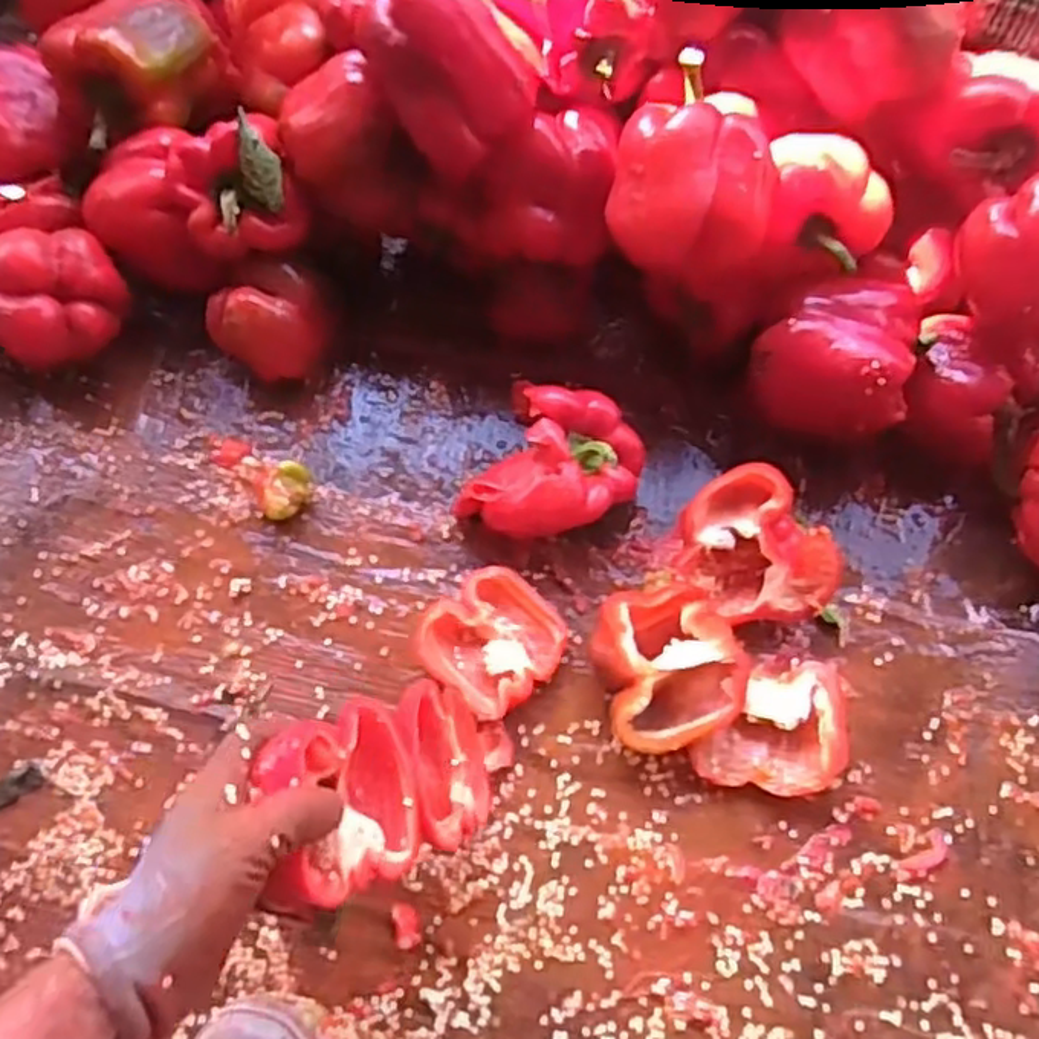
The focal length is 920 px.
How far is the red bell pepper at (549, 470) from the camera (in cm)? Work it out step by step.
Endpoints: (459, 491), (636, 491)
Physical span ~ 11.6 cm
Span in the image = 636 - 459 = 177 px
Depth = focal length * physical span / span in the image = 920 * 11.6 / 177 = 60.3 cm
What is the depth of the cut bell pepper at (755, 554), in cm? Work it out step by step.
Endpoints: (668, 563), (843, 563)
Physical span ~ 11.1 cm
Span in the image = 843 - 668 = 175 px
Depth = focal length * physical span / span in the image = 920 * 11.1 / 175 = 58.4 cm
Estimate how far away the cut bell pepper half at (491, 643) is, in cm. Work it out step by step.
Endpoints: (437, 681), (538, 593)
Physical span ~ 8.4 cm
Span in the image = sqrt((538 - 437)**2 + (681 - 593)**2) = 134 px
Depth = focal length * physical span / span in the image = 920 * 8.4 / 134 = 57.7 cm
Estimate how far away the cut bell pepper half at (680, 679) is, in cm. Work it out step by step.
Endpoints: (667, 584), (667, 753)
Physical span ~ 10.4 cm
Span in the image = 753 - 584 = 169 px
Depth = focal length * physical span / span in the image = 920 * 10.4 / 169 = 56.6 cm
